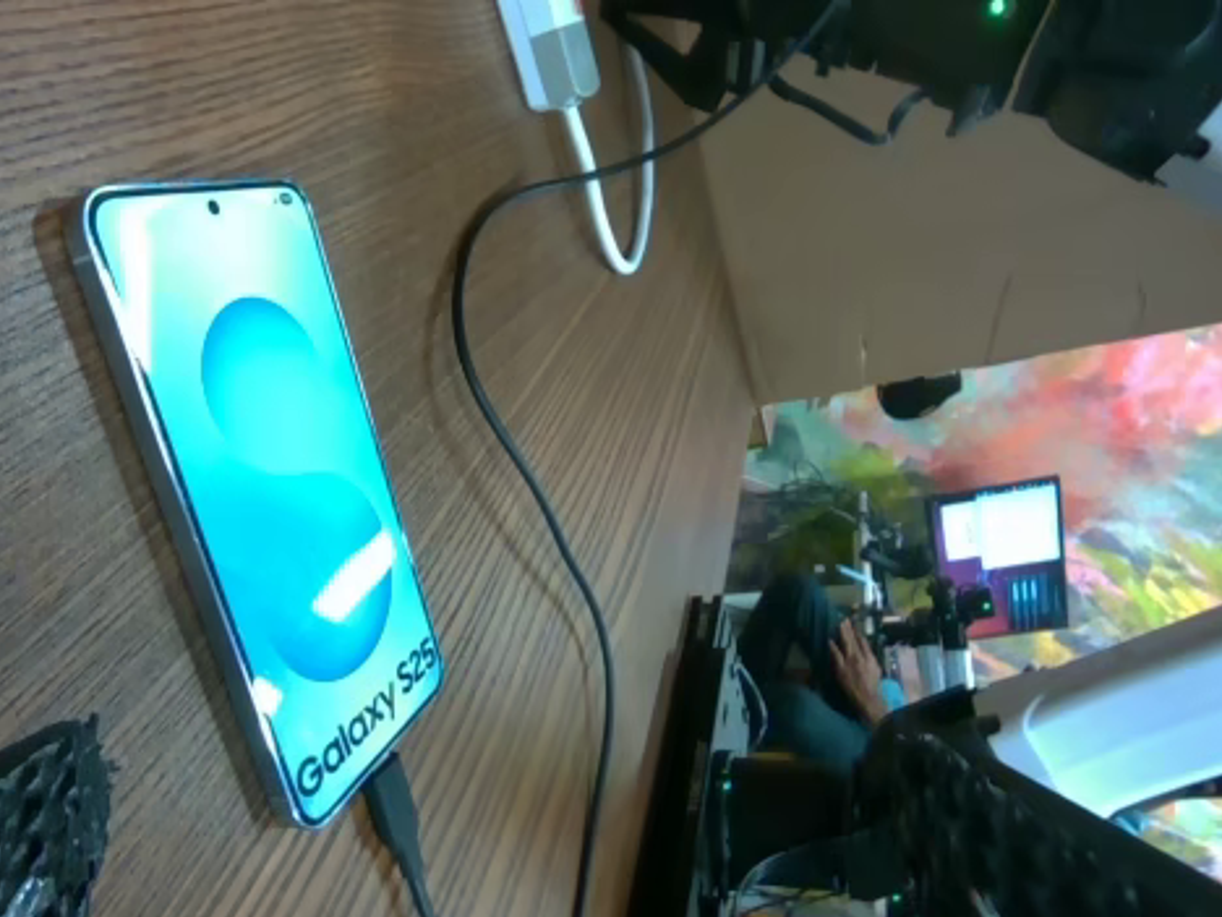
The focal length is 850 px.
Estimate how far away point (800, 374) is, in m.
0.860
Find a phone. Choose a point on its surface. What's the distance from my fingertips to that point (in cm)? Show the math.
Where the fingertips would meet: pixel (509, 773), depth ≈ 9.5 cm
Phone: pixel (199, 257), depth ≈ 18.1 cm
Ahead = object depth - fingertip depth = 18.1 - 9.5 = 8.6 cm
Right of the fingertips ≈ -6.7 cm
Down from the fingertips ≈ -8.0 cm
Distance = sqrt(ahead^2 + right^2 + down^2) = sqrt(8.6^2 + (-6.7)^2 + (-8.0)^2) = 13.5 cm
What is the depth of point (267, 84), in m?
0.221
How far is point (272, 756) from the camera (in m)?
0.184
